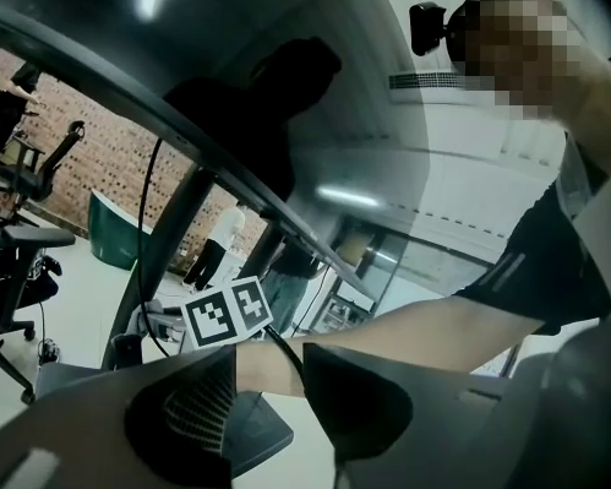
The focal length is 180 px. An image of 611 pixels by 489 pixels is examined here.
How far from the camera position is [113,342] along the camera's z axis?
139 millimetres

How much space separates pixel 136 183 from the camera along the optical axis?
1.818 meters

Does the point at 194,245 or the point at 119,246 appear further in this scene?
the point at 194,245

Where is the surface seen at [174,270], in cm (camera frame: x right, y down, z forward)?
(-214.6, 41.2, 255.5)

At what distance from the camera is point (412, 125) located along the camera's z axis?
0.495 metres

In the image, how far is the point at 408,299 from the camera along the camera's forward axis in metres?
3.164

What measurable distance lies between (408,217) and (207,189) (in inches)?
28.02

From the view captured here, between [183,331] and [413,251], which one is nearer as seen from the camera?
[183,331]

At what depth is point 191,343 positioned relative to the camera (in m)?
0.166

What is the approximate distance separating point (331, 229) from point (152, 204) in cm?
287.0

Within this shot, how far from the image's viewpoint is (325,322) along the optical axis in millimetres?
3542

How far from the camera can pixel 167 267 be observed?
0.246 m

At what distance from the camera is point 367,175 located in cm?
35.0

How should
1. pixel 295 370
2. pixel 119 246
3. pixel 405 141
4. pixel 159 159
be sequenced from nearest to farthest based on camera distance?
pixel 295 370, pixel 405 141, pixel 119 246, pixel 159 159

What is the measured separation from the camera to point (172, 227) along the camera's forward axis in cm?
23.4

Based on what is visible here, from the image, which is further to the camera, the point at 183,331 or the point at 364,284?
the point at 364,284

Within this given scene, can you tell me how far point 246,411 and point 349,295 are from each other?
11.588ft

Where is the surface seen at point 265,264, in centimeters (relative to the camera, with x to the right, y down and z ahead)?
(-8.9, 4.4, 40.2)

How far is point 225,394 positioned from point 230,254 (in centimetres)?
301.8

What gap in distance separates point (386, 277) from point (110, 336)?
0.845 meters

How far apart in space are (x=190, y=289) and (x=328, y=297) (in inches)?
101.93

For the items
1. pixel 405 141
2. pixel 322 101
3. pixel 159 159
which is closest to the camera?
pixel 322 101

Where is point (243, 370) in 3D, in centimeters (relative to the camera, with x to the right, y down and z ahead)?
(-6.4, 13.9, 16.9)
